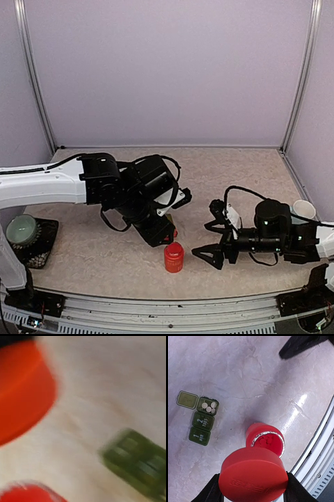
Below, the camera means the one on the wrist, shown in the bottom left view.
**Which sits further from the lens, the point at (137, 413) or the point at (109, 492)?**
the point at (137, 413)

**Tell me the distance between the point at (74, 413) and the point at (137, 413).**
about 6.6 cm

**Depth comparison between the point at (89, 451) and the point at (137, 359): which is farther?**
the point at (137, 359)

